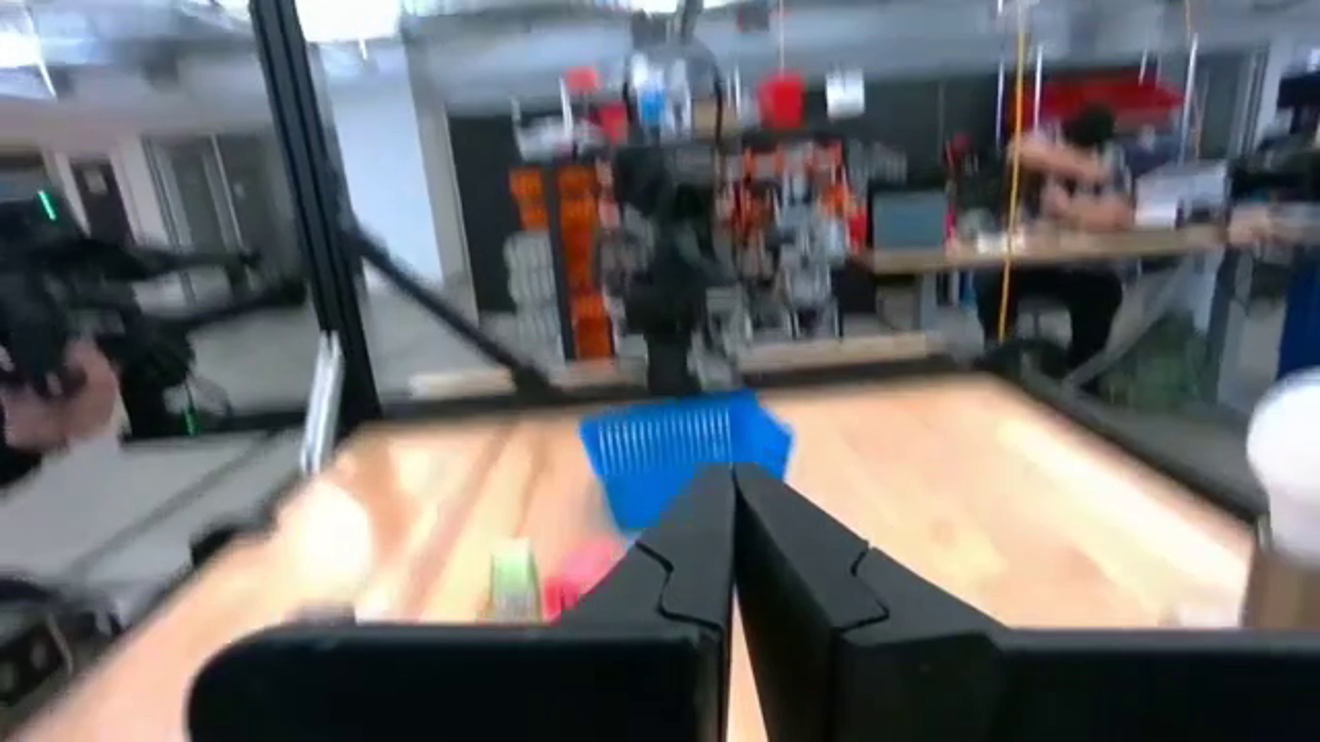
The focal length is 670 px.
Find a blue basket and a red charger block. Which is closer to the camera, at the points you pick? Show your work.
Blue basket: at (652, 442), depth ~ 57.4 cm
Red charger block: at (557, 590), depth ~ 38.5 cm
Compare the depths: 38.5 < 57.4
Closer to the camera: red charger block
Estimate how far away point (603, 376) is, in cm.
78.9
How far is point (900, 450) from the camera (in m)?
0.592
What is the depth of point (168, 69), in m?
3.938
